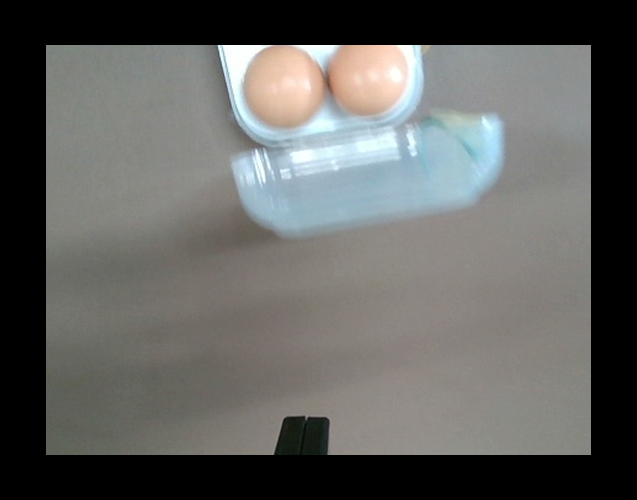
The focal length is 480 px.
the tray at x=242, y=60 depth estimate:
24.9 centimetres.
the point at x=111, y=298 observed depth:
30.3 centimetres.
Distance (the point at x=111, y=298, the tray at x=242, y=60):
16.6 centimetres.
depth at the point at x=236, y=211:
29.8 centimetres.
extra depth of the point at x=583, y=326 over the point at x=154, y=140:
6.2 centimetres.
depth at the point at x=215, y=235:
30.0 centimetres.
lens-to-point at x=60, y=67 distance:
26.9 centimetres.
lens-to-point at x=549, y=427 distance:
36.4 centimetres.
